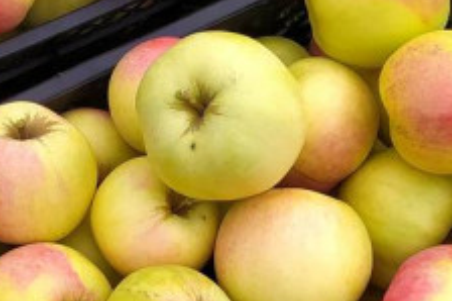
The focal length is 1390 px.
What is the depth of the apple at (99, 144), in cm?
71.2
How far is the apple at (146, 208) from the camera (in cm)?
66.3
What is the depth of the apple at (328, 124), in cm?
68.4
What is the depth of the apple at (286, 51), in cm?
74.0
